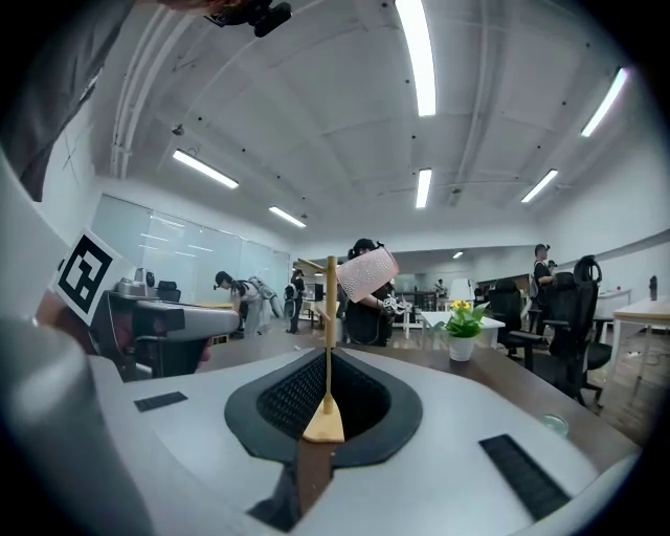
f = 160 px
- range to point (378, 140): 237.6cm
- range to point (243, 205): 377.9cm
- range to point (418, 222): 411.5cm
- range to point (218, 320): 13.8cm
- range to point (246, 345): 66.8cm
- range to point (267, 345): 70.2cm
